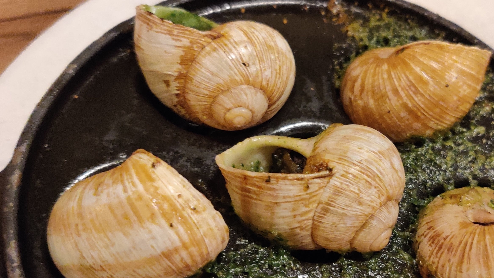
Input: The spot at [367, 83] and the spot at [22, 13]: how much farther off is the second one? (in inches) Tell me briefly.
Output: Just about 1.6 inches.
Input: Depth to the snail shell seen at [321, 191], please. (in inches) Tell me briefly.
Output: It's 5.2 inches away.
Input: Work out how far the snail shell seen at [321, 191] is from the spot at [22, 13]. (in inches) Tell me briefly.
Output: Close to 5.2 inches.
